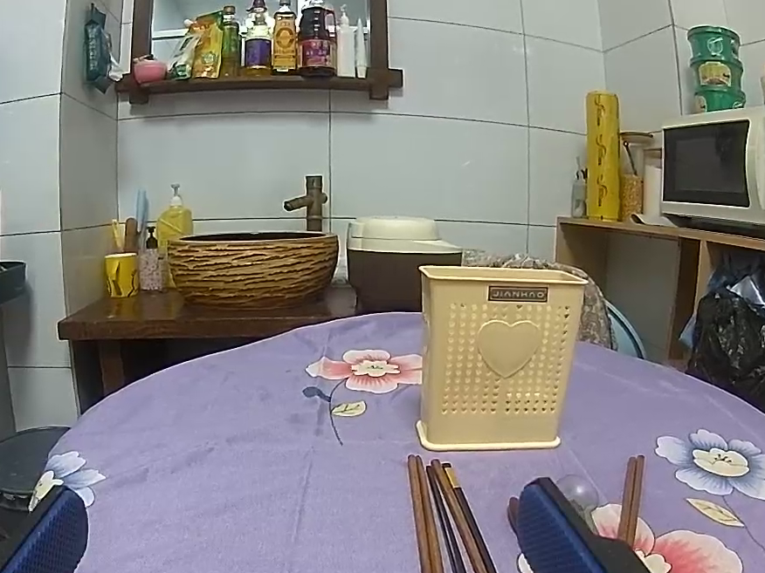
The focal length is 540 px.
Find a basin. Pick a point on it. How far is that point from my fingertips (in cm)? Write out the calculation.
Where the fingertips would meet: pixel (301, 472), depth: about 13.1 cm
Basin: pixel (235, 269), depth: about 104.2 cm
Forward = object depth - fingertip depth = 104.2 - 13.1 = 91.1 cm
Right of the fingertips: about -13.2 cm
Down from the fingertips: about -16.0 cm
Total distance = sqrt(forward^2 + right^2 + down^2) = sqrt(91.1^2 + (-13.2)^2 + (-16.0)^2) = 93.4 cm
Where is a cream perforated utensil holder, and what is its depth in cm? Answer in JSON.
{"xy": [501, 331], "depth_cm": 42.4}
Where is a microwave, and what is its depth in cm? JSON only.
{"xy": [729, 162], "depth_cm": 81.5}
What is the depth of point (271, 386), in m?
0.617
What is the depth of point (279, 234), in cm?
134.5
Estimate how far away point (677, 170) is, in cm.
101.0
